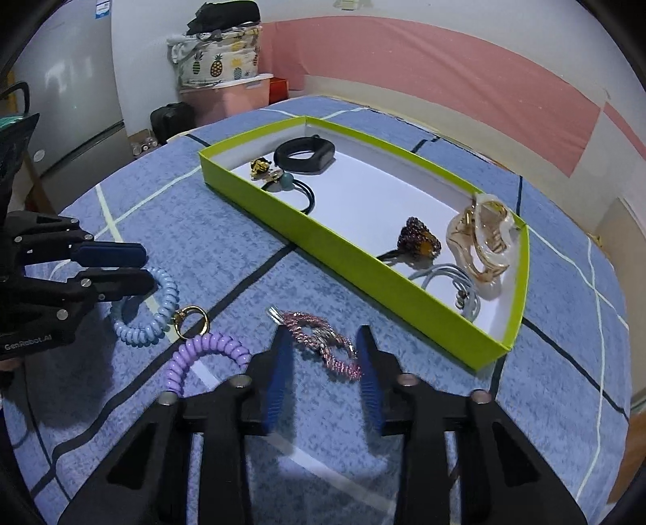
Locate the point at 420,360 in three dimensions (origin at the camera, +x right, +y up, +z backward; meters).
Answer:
(0.055, -0.049, -0.124)

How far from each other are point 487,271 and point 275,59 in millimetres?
2051

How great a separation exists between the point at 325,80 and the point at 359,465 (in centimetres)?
178.6

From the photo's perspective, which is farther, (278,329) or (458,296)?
(458,296)

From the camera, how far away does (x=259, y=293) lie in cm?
14.3

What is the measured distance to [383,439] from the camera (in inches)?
3.85

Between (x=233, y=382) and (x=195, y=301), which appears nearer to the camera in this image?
(x=233, y=382)

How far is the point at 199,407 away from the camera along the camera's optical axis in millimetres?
65

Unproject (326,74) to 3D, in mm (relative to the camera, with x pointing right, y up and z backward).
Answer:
(33, 1278, -1237)

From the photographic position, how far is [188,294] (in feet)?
0.452

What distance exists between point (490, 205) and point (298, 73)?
1806mm

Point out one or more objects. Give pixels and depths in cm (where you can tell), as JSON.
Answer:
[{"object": "purple coil bracelet", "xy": [202, 355]}, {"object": "gold ring", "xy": [192, 319]}, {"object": "pink rhinestone hair clip", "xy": [323, 343], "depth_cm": 12.4}, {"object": "green tray", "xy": [363, 275], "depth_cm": 13.7}]

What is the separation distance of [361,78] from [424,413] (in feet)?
5.299

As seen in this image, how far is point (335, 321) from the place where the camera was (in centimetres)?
13.6

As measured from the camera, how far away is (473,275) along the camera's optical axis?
0.151m

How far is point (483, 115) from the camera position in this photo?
853 millimetres

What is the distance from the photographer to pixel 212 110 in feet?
3.582

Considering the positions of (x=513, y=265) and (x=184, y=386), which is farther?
(x=513, y=265)
